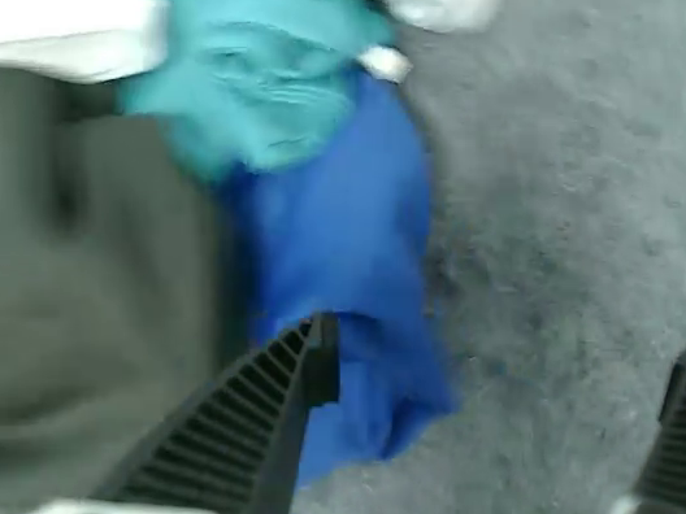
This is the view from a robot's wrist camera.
Depth of the spot at pixel (235, 126) minus depth of the spot at pixel (195, 310)? (Unit: mm) Roughly is fine. Answer in a sentence.

The distance from the camera to the spot at pixel (235, 126) exceeds that to the spot at pixel (195, 310) by 36 millimetres.

What depth would a depth sensor at the camera report for the spot at pixel (231, 475)? (Unit: mm) Roughly is fine. Answer in a sentence.

The estimated depth of the spot at pixel (231, 475) from the camera is 88 millimetres.

Is the spot at pixel (27, 488) further back in the scene than the spot at pixel (543, 36)?

No.

i need the depth for the spot at pixel (506, 197)
(Unit: mm) Roughly is fine. Answer in a sentence.

Along the camera's viewing axis, the spot at pixel (506, 197) is 258 millimetres out.

